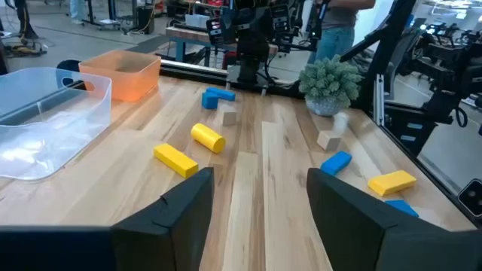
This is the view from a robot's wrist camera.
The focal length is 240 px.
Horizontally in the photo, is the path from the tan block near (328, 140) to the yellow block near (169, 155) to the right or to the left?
Left
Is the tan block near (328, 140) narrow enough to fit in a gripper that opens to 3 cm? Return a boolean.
False
